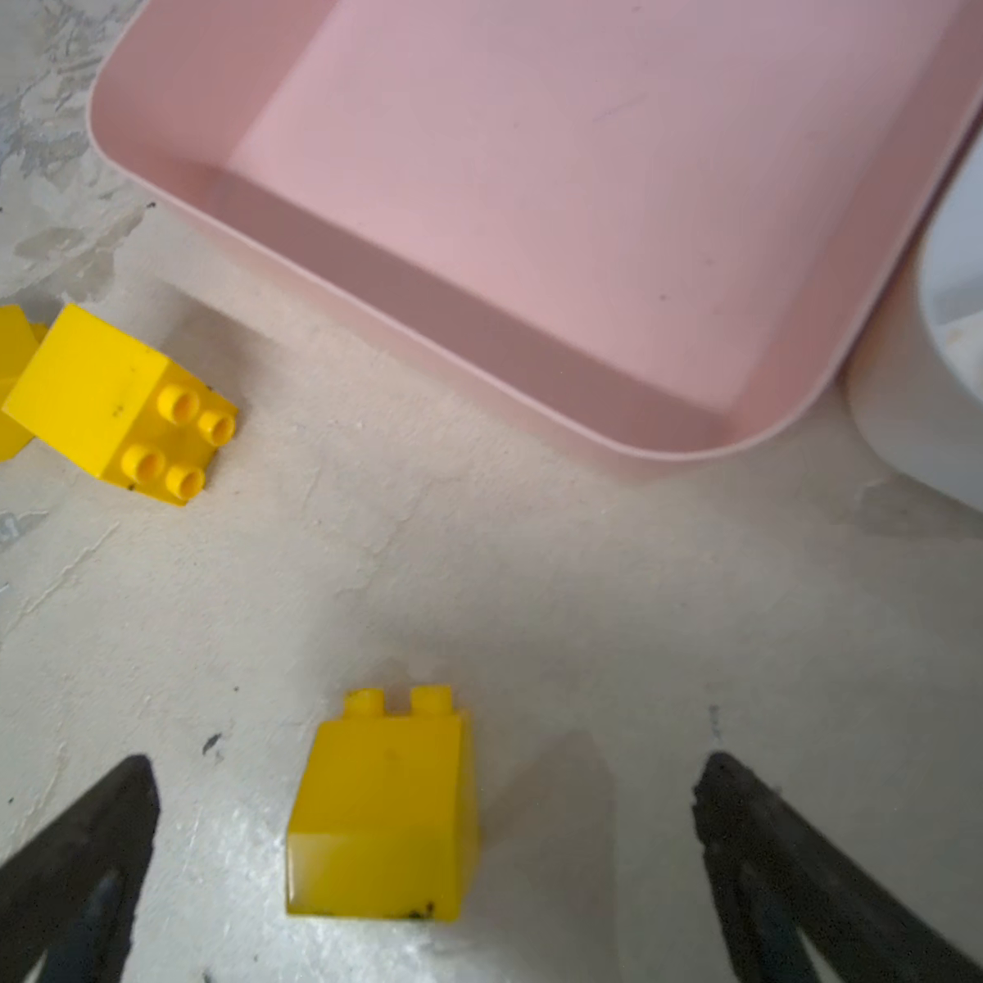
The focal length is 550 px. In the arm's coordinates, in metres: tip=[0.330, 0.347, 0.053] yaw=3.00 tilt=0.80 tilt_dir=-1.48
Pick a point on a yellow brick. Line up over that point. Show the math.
Yellow brick: pixel (385, 809)
Spot straight below the gripper: (427, 794)
Offset right in the picture: about -0.009 m
Offset up in the picture: about -0.003 m
Picture right, in the arm's axes = (cos(yaw), sin(yaw)) = (cos(3.00), sin(3.00)) = (-0.990, 0.141)
Picture up, in the arm's axes = (-sin(yaw), cos(yaw)) = (-0.141, -0.990)
Move = offset right * picture right + offset up * picture up = -0.009 * (-0.990, 0.141) + (-0.003) * (-0.141, -0.990) = (0.009, 0.002) m
New position = tip + move = (0.330, 0.347) + (0.009, 0.002) = (0.339, 0.349) m
Length of the move = sqrt(0.009^2 + 0.002^2) = 0.009 m
Already lined up (within 0.02 m)? 0.009 < 0.02, so yes
